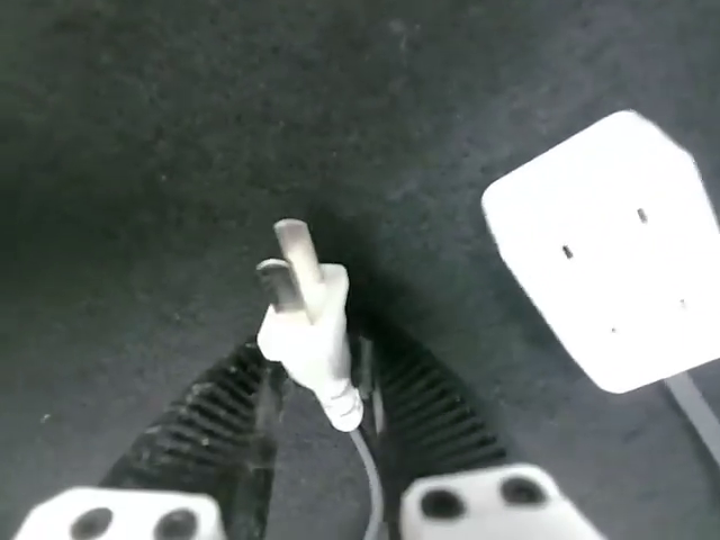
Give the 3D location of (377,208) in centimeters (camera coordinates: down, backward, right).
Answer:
(-1.1, -10.2, 0.5)

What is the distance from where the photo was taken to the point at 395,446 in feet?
0.299

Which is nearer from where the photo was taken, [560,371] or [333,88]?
[333,88]

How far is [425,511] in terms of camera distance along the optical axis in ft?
0.254

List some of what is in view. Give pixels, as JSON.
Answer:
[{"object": "two-prong plug", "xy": [306, 327]}, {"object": "outlet socket", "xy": [602, 271]}]

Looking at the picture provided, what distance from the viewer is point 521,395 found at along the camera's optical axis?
125 mm

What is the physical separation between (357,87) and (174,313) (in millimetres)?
67

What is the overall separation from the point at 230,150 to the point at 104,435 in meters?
0.098

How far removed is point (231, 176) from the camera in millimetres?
100

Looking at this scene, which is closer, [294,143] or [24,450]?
[294,143]

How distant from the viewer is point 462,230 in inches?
4.04

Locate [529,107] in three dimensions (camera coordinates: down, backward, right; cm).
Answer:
(-2.7, -8.9, 3.1)

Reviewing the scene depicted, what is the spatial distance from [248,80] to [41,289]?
0.072 metres

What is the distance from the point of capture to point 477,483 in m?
0.080

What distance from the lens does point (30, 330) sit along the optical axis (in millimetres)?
126

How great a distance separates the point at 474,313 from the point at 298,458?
69mm

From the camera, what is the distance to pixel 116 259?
113mm

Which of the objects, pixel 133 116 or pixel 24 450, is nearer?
pixel 133 116
